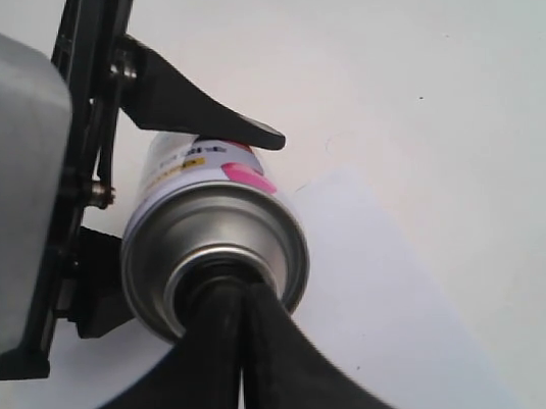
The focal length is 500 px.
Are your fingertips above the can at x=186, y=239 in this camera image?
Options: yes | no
no
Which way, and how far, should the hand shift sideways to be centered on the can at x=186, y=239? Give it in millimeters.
15 millimeters left.
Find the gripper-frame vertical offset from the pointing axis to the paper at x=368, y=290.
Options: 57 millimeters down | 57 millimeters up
57 millimeters down
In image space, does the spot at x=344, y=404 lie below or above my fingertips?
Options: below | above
below
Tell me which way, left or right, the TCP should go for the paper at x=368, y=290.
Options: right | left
right
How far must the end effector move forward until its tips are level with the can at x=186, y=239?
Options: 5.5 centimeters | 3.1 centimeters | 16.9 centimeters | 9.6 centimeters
3.1 centimeters
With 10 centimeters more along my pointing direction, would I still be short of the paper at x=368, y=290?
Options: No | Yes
Yes
